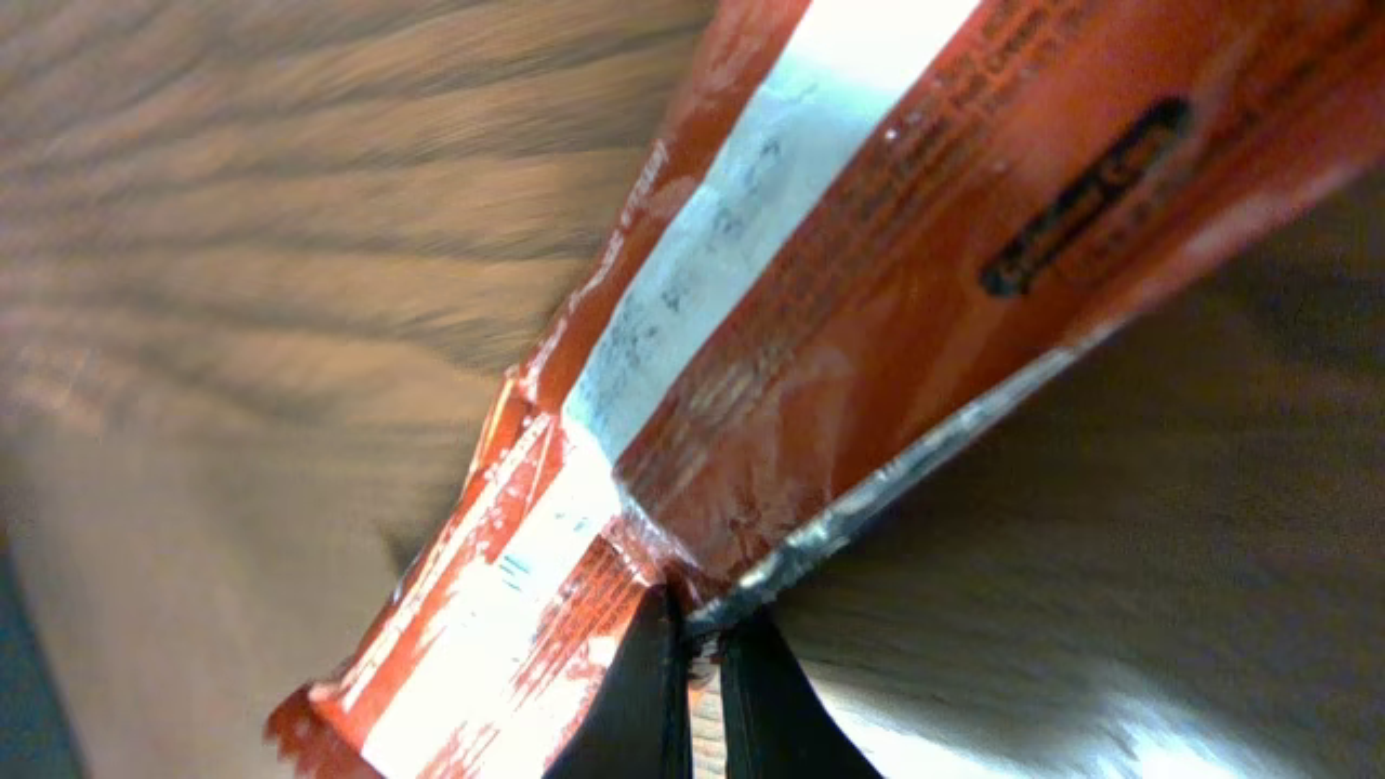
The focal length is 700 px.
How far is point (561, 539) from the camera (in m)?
0.098
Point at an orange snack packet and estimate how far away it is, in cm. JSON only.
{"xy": [955, 174], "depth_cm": 6.7}
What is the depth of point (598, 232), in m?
0.094
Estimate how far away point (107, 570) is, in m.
0.213
